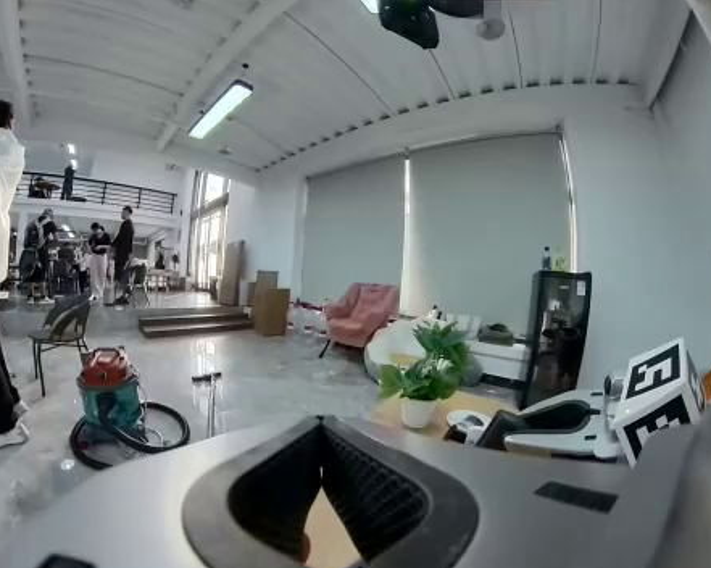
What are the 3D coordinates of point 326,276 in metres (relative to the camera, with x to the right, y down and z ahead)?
(-0.422, -0.108, 3.563)

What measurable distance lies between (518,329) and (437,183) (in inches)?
70.41

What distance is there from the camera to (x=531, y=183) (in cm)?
218.1

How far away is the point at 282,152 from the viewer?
11.635 feet

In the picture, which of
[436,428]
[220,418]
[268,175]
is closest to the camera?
[436,428]

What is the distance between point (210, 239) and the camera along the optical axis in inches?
180.85

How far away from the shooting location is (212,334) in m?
2.943

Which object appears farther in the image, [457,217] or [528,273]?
[457,217]

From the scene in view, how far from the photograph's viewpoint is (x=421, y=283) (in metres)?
2.824

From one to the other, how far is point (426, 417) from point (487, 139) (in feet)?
9.598

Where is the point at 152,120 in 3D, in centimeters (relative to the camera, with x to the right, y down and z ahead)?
(-249.6, -219.1, 216.8)

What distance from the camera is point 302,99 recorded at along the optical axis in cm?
234.7

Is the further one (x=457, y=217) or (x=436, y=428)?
(x=457, y=217)

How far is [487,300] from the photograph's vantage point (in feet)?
7.927

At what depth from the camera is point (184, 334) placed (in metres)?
2.730

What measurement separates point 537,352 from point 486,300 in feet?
2.969

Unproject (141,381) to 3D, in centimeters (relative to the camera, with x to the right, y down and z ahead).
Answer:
(-161.0, 74.0, 134.2)

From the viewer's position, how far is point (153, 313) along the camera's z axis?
2.861 meters

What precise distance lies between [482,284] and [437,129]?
1.718 metres

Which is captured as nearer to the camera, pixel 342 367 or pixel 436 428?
pixel 436 428

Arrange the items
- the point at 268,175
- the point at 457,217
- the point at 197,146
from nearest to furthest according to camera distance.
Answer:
the point at 457,217
the point at 197,146
the point at 268,175

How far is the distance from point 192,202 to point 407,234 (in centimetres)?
452.7

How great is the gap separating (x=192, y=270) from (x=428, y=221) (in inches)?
186.79
